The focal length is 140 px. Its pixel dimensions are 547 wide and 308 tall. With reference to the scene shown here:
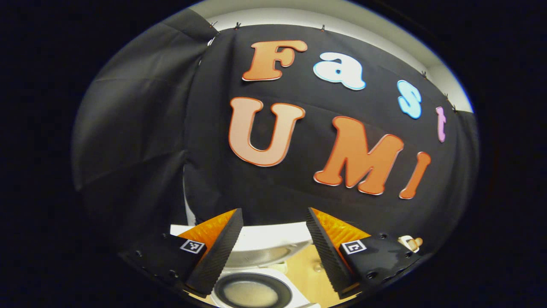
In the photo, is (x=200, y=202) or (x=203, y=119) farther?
(x=200, y=202)

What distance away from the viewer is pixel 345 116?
41.1 centimetres

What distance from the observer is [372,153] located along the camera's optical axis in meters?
0.421

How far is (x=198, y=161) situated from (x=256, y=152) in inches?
11.87

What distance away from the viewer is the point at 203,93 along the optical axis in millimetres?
514

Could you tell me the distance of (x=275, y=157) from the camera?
1.716 ft

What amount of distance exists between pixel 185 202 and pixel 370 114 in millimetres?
1038

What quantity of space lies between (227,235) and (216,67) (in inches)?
28.08

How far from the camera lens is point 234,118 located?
52.4 centimetres

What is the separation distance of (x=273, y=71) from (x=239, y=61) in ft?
0.648

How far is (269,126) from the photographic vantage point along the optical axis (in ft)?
1.688

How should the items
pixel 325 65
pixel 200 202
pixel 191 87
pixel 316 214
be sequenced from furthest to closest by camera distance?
pixel 200 202 → pixel 191 87 → pixel 325 65 → pixel 316 214

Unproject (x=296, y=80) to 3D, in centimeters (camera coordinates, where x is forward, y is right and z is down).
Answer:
(44.9, 8.4, -32.9)

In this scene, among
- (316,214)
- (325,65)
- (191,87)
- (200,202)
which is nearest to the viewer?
(316,214)

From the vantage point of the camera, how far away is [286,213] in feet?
1.801

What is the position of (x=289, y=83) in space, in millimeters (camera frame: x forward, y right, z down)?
(457, 58, -312)

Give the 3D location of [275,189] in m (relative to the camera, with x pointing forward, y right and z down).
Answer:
(0.544, 0.005, 0.158)

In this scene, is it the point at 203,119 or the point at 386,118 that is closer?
the point at 386,118

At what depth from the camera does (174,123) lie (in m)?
0.510

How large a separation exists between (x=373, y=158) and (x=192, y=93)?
85.6 cm

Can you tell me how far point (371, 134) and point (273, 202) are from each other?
1.660 feet

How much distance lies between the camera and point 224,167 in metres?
0.597
